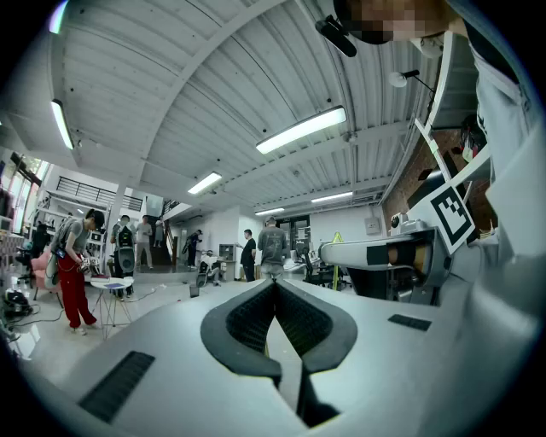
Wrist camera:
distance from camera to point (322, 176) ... 11.0 ft.
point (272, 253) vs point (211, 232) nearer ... Point (272, 253).
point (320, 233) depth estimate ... 18.6 ft.
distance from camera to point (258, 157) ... 8.4 ft.
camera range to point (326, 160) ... 8.9 ft.
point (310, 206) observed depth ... 17.0 ft.
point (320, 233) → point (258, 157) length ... 14.5 ft.
